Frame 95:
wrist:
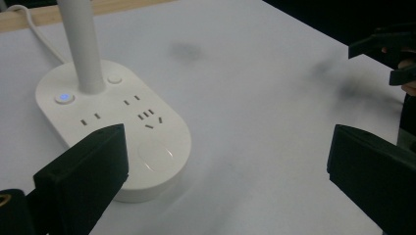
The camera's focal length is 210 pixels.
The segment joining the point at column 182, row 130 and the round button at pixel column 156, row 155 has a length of 3.8 centimetres.
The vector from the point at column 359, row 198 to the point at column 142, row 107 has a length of 19.3 centimetres.
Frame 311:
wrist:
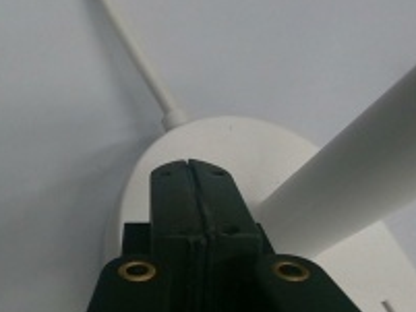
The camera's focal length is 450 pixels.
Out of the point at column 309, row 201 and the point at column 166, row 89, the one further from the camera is the point at column 166, row 89.
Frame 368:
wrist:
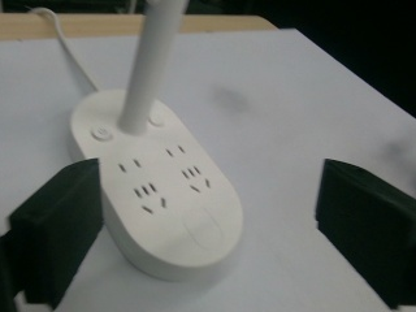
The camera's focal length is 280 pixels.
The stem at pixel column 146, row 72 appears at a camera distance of 19.0 centimetres.
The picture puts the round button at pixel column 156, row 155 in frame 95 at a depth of 19.1 centimetres.
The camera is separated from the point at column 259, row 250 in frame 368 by 24.8 centimetres.
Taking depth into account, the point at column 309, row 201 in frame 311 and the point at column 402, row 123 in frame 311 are 3.3 centimetres apart.
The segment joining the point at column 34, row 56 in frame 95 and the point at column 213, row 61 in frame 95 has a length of 24.8 centimetres.
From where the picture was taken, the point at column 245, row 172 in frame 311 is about 16.1 centimetres away.
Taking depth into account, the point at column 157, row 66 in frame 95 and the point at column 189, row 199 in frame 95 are 19.9 centimetres apart.
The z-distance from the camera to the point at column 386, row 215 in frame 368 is 7.4 centimetres.
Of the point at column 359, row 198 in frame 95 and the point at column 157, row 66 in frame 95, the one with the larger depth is the point at column 157, row 66 in frame 95.
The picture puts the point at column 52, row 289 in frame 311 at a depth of 14.6 centimetres.
